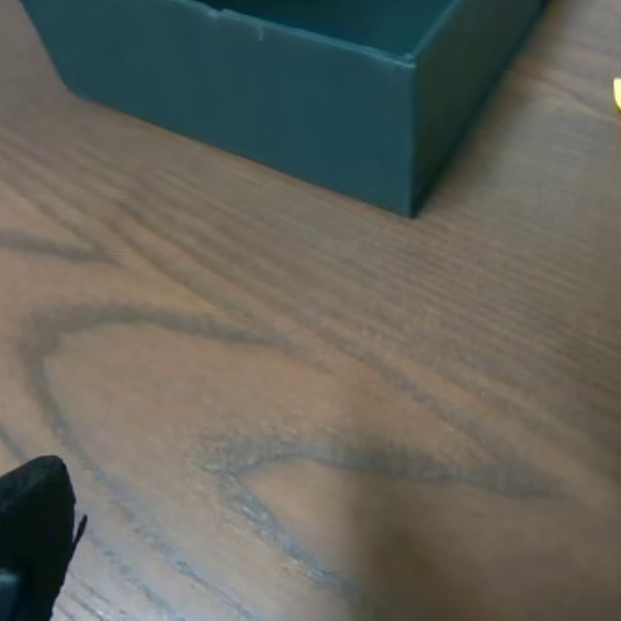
the move, not forward, that aims the claw at the box at [318, 60]? Roughly is fine.
Answer: The offset is 14 millimetres to the left and 55 millimetres up.
Along the approach vector, what's the offset from the TCP to the box at [318, 60]? Roughly is fine.
Answer: Approx. 151 millimetres.
